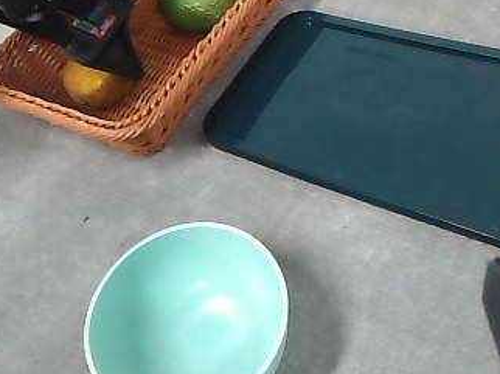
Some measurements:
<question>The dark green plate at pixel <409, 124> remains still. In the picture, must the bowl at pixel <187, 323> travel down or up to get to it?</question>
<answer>up</answer>
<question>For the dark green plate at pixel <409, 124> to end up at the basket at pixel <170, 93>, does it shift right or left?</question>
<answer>left</answer>
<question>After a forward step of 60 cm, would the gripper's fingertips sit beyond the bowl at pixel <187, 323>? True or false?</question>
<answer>true</answer>
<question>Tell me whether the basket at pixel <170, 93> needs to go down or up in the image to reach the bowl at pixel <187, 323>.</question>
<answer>down</answer>
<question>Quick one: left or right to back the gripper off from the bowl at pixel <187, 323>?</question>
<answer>right</answer>
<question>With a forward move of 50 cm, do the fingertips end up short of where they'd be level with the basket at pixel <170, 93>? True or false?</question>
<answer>false</answer>
